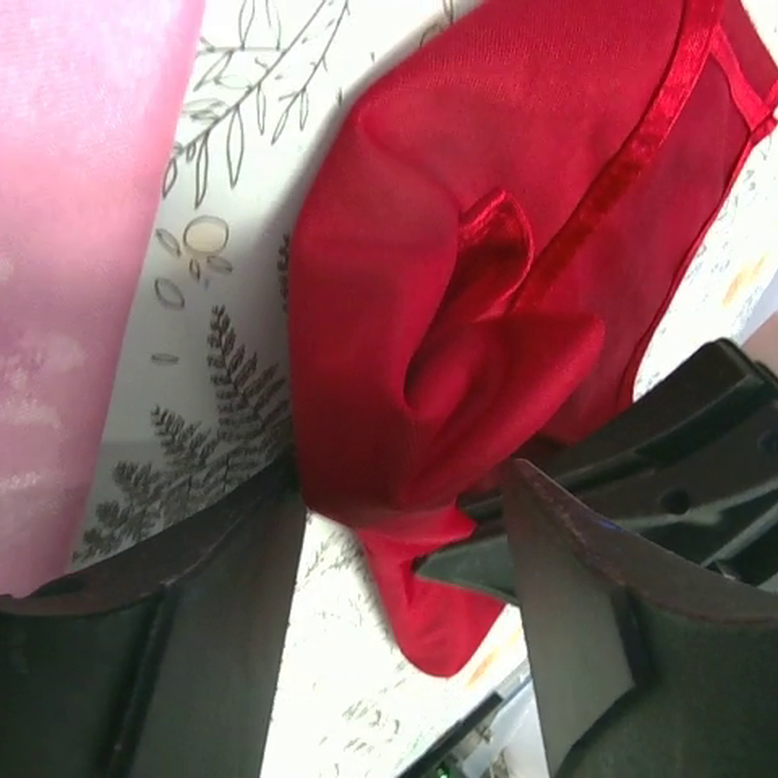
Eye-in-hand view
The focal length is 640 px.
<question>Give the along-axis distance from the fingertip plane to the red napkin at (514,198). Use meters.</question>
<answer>The red napkin at (514,198) is 0.048 m ahead.</answer>
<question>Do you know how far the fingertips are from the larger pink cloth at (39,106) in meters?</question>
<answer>About 0.102 m from the larger pink cloth at (39,106).</answer>
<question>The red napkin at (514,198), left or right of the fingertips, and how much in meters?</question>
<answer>About 0.026 m to the right, I think.</answer>
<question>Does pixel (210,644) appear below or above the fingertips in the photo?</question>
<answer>In the photo, pixel (210,644) is below the fingertips.</answer>
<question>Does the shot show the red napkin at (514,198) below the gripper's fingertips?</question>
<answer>No.</answer>
